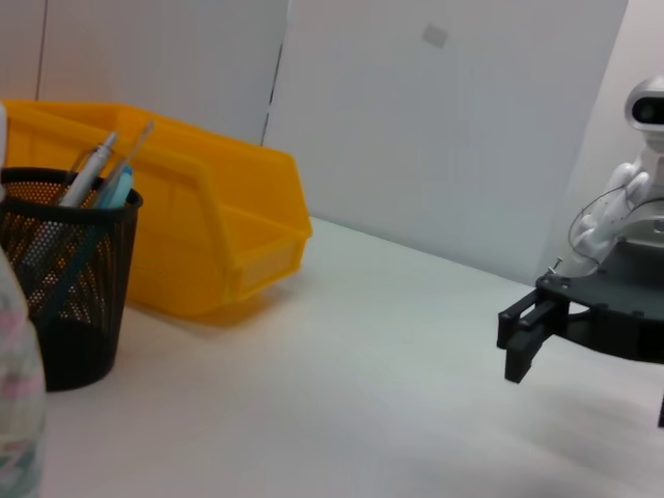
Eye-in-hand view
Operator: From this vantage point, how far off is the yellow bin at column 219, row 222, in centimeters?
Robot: The camera is 42.2 cm from the yellow bin at column 219, row 222.
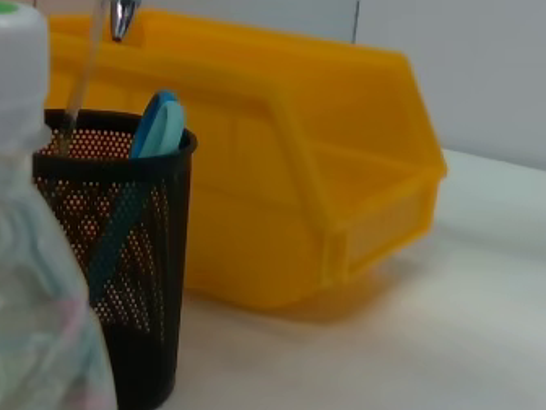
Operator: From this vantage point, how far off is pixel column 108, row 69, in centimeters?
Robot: The camera is 48.3 cm from pixel column 108, row 69.
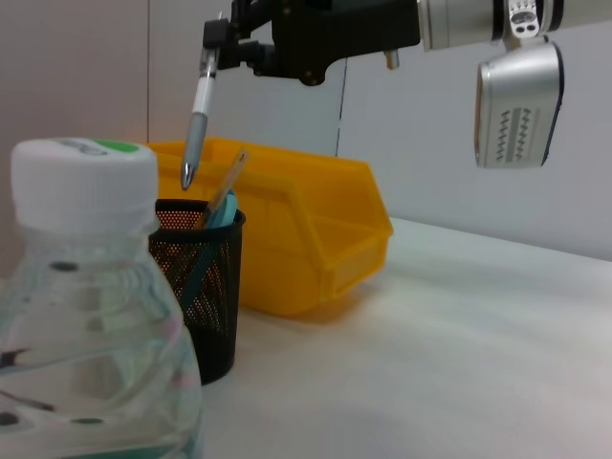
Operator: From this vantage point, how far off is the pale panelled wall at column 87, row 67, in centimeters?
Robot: The camera is 47.2 cm from the pale panelled wall at column 87, row 67.
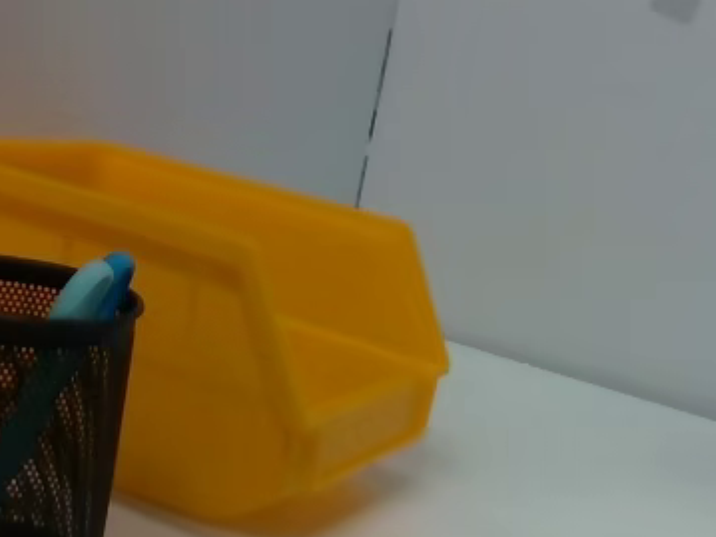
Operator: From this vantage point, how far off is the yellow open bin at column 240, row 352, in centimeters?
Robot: The camera is 45.6 cm from the yellow open bin at column 240, row 352.
